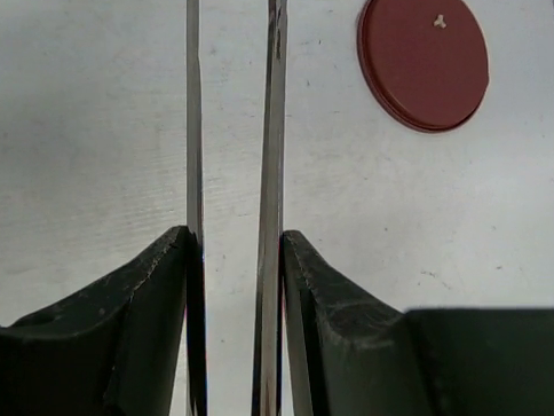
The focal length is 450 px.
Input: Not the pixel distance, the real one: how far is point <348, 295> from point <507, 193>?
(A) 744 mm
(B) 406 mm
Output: B
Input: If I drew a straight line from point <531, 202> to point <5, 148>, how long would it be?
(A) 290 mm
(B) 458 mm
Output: B
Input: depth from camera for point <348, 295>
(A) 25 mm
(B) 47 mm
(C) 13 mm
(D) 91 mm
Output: D
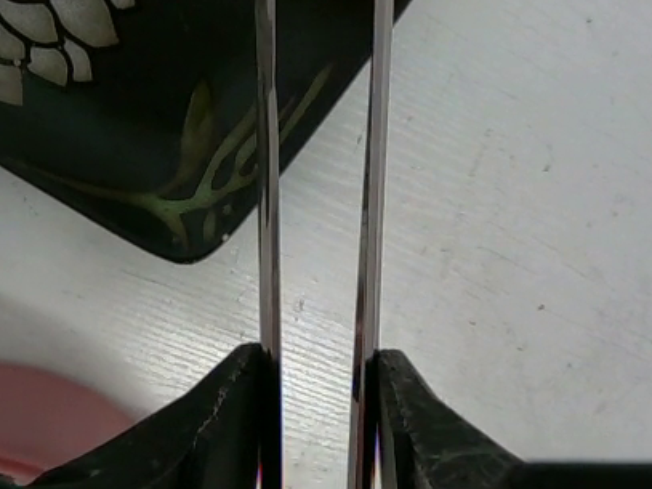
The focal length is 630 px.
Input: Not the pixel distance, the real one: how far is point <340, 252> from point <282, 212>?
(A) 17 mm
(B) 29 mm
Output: B
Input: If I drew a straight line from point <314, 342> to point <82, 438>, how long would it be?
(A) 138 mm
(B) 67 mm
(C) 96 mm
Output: C
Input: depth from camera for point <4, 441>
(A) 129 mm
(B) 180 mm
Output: B
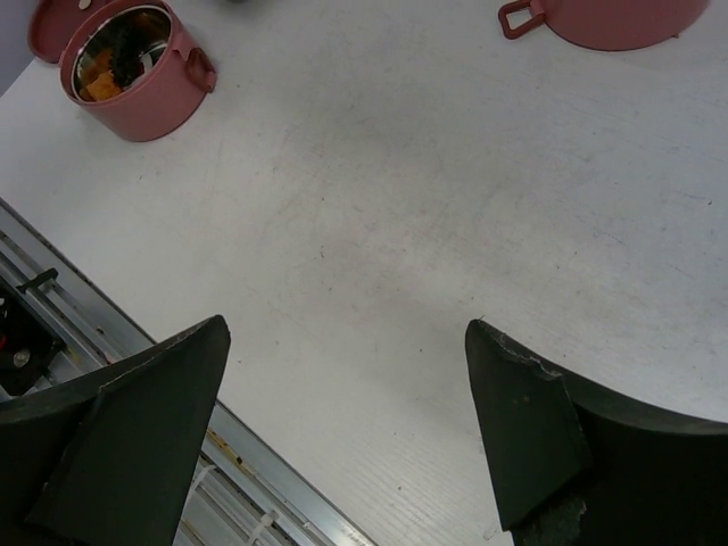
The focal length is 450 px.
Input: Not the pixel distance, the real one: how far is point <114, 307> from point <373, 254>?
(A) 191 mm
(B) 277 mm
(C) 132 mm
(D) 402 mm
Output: B
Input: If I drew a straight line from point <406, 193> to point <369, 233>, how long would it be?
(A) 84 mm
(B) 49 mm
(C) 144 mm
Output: B
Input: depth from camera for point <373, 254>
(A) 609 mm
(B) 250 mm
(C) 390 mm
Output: C
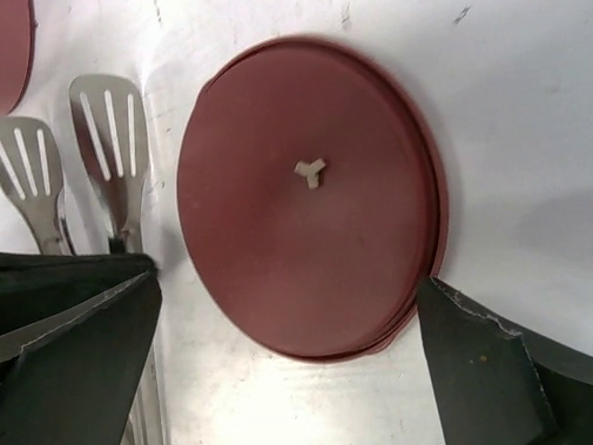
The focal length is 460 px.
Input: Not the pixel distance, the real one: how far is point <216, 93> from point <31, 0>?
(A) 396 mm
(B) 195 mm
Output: B
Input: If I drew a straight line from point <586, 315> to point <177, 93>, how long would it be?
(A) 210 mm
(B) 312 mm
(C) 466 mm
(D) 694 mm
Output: A
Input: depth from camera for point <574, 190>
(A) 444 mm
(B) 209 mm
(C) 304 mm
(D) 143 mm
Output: D
